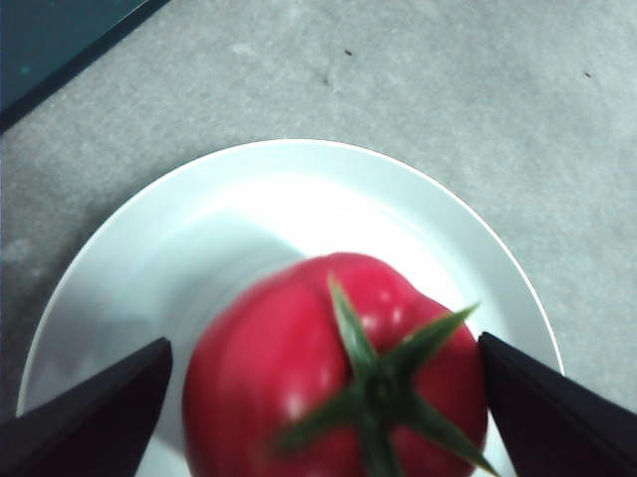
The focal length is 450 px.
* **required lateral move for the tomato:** left
